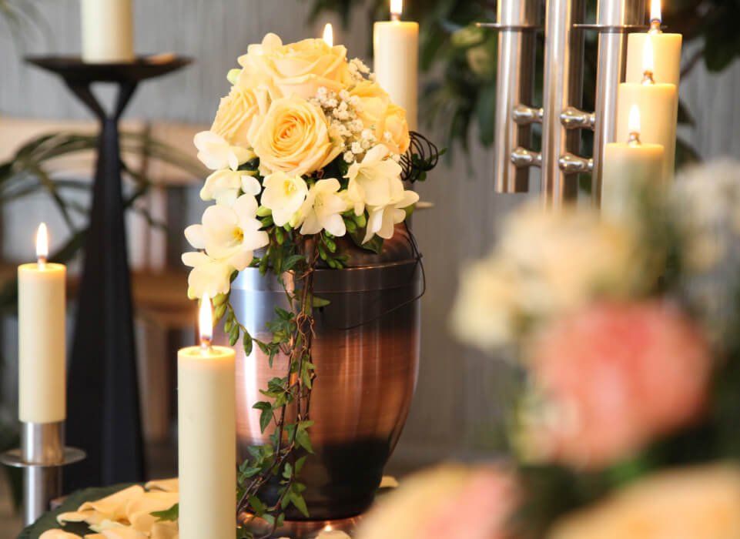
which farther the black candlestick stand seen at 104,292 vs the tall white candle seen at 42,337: the black candlestick stand
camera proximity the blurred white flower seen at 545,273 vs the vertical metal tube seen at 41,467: the blurred white flower
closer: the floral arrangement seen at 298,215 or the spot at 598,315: the spot at 598,315
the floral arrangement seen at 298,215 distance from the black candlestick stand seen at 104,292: 88 centimeters
